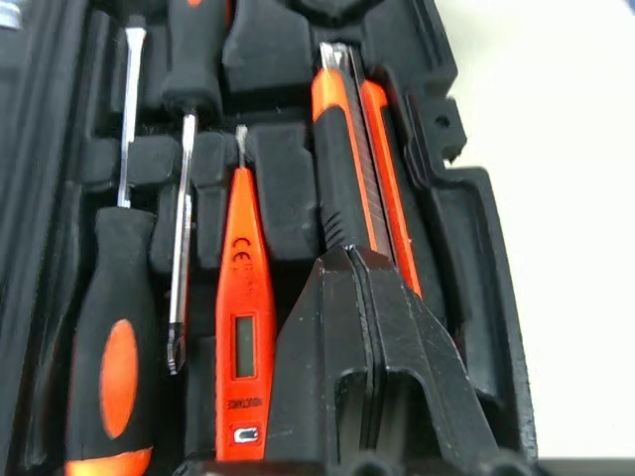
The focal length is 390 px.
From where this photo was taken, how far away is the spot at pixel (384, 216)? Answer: Around 12.5 centimetres
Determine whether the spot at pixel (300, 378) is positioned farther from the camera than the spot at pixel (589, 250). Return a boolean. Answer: False
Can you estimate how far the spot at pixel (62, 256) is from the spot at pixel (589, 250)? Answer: Around 17.7 centimetres
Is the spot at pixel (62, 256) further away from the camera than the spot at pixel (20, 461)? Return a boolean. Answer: True
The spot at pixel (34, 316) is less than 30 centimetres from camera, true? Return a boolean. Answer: True
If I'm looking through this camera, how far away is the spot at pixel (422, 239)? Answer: Around 12.6 centimetres
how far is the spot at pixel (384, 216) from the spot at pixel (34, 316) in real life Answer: Around 10.8 centimetres
